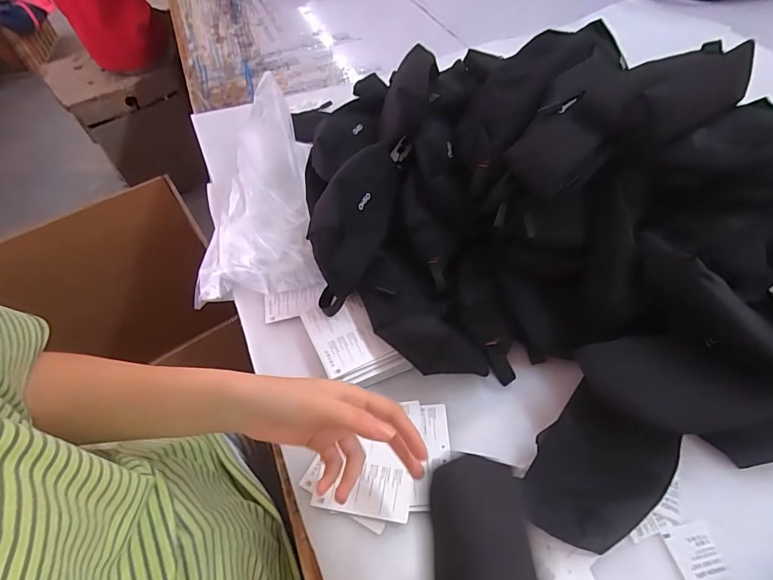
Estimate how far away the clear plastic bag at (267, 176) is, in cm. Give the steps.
Edges: (265, 72), (289, 291)
Physical size ≈ 30.7 cm
Size in pixels = √((289 − 265)² + (291 − 72)²) = 220 px
Focal length ≈ 430 px
Depth = focal length × physical size / size in pixels = 430 × 30.7 / 220 = 60.0 cm
